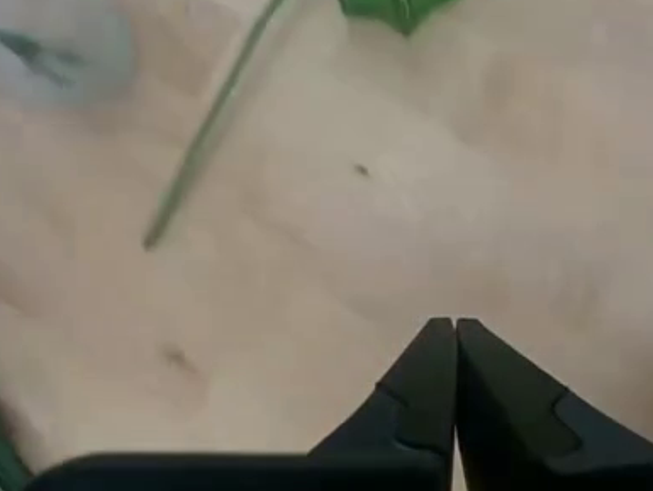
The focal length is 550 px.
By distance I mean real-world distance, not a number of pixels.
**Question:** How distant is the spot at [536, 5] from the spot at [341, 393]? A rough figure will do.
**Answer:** 20 centimetres

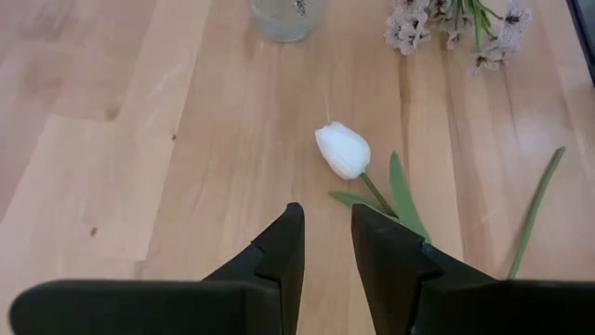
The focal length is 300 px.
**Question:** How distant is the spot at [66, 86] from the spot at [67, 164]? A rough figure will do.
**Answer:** 7 centimetres

